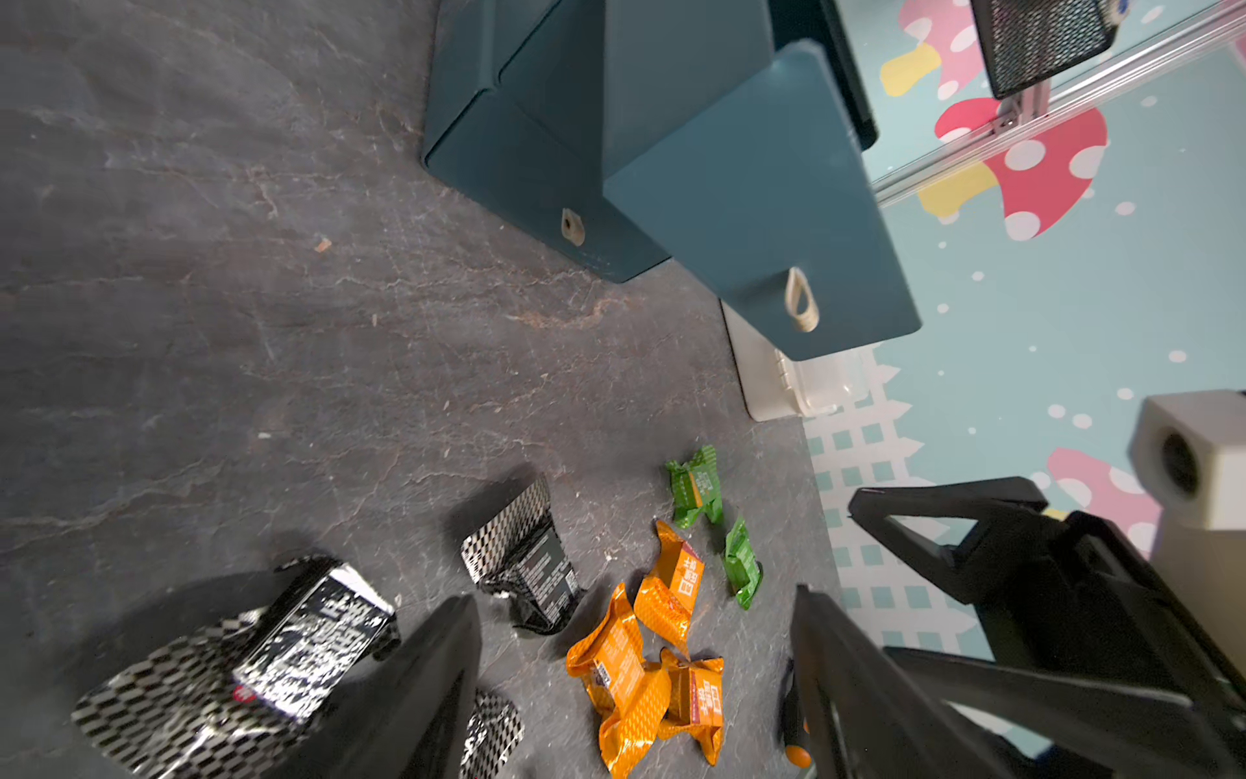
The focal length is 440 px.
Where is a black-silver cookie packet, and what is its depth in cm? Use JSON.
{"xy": [516, 561], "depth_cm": 23.1}
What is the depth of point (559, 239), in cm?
33.8
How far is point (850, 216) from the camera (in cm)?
15.6
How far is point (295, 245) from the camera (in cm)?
20.4
